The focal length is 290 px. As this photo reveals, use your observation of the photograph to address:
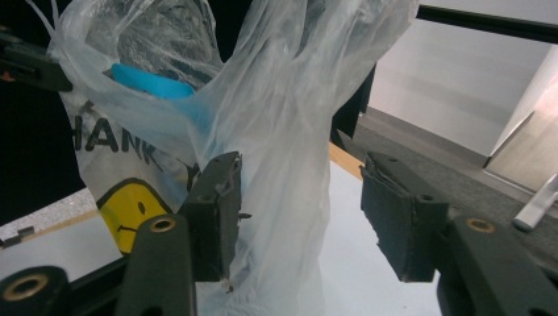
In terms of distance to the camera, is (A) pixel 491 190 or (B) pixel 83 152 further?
(A) pixel 491 190

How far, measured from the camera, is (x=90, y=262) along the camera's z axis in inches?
14.33

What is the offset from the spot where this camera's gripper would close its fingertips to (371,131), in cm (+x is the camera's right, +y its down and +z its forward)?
(58.4, -17.6, 170.6)

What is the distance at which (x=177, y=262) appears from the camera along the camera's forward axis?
2.18 inches

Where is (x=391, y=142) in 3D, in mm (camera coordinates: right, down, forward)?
(679, -89, 1717)

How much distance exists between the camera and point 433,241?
0.233ft

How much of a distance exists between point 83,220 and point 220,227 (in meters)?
0.448

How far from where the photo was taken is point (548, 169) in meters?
1.542

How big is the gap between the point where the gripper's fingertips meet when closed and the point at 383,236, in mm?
39

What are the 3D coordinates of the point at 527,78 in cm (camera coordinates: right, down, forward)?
(111.1, -35.4, 126.9)

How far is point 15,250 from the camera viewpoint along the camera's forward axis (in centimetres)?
37.8

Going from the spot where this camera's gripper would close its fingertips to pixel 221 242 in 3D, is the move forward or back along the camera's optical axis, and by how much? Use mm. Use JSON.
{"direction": "back", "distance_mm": 39}

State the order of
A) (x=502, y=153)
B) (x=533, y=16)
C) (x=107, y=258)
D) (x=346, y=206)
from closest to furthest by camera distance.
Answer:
(x=107, y=258) → (x=346, y=206) → (x=533, y=16) → (x=502, y=153)

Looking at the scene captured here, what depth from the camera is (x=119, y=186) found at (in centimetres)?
22.3

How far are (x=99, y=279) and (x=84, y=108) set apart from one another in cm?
20.1

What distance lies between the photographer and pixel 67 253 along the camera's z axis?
374 mm

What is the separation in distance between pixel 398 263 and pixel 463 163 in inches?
70.37

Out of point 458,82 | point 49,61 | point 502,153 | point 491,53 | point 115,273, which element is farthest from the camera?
point 502,153

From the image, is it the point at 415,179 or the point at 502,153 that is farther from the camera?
the point at 502,153

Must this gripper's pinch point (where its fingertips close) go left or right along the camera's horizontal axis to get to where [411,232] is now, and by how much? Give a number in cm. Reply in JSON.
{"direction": "right", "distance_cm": 2.5}

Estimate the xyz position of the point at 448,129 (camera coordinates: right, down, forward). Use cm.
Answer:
(96.7, -15.9, 162.3)

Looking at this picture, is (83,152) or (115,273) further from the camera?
(83,152)

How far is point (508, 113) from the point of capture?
1.379 m

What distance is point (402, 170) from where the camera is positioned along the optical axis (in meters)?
0.086

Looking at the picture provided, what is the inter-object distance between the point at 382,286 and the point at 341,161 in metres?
0.258

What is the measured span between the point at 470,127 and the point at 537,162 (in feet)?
1.491

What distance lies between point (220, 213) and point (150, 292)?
0.088 feet
